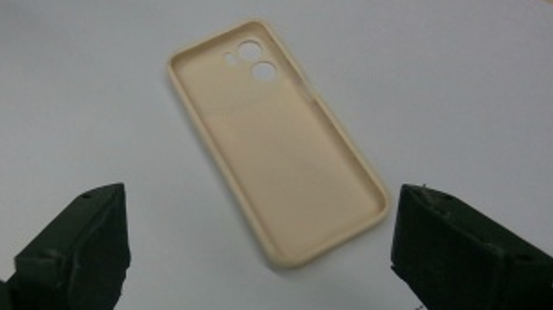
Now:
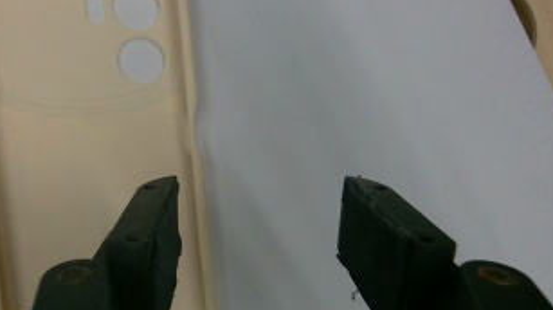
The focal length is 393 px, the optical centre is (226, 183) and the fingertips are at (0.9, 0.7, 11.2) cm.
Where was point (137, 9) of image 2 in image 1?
[251, 51]
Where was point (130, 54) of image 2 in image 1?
[256, 71]
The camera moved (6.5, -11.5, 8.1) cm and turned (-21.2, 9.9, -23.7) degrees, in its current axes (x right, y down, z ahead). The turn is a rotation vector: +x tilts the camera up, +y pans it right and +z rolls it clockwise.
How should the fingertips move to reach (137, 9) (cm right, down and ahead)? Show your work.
Same point in image 1: (251, 51)
Lens distortion: small
With the camera's turn undone = (251, 51) rotated by (21.2, -9.9, 23.7) degrees = (278, -124)
Disparity in x = 278 − 137 = 141 px
Pixels from centre = 278 − 226 = 52 px
Depth = (focal length × move right − pixels from centre × move ahead) ÷ disparity = (393 × 6.5 − 52 × 8.1) ÷ 141 = (2554.5 − 421.2) ÷ 141 = 2133.3 ÷ 141 = 15.1 cm
Right of the camera = (x − centre x) × depth ÷ focal length = (137 − 226) × 15.1 ÷ 393 = -3.4 cm
Down from the camera = (y − centre y) × depth ÷ focal length = (9 − 183) × 15.1 ÷ 393 = -6.7 cm
From the fingertips = (right, down, depth) − fingertips = (-3.4, -6.7, 15.1) − (0.9, 0.7, 11.2) = (-4.3, -7.4, 3.9) cm
Between the fingers? no
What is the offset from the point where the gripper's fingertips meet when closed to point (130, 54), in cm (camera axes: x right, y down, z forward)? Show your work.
Same point in image 1: (256, 71)
Lens distortion: small
With the camera's turn undone = (256, 71) rotated by (21.2, -9.9, 23.7) degrees = (273, -95)
Disparity in y = -95 − 54 = -149 px
Pixels from centre = -95 − 183 = -278 px
Depth = (focal length × move down − pixels from centre × move ahead) ÷ disparity = (393 × (-11.5) − (-278) × 8.1) ÷ (-149) = (-4519.5 − (-2251.8)) ÷ (-149) = -2267.7 ÷ (-149) = 15.2 cm
Right of the camera = (x − centre x) × depth ÷ focal length = (130 − 226) × 15.2 ÷ 393 = -3.7 cm
Down from the camera = (y − centre y) × depth ÷ focal length = (54 − 183) × 15.2 ÷ 393 = -5.0 cm
From the fingertips = (right, down, depth) − fingertips = (-3.7, -5.0, 15.2) − (0.9, 0.7, 11.2) = (-4.6, -5.7, 4.0) cm
Between the fingers? no
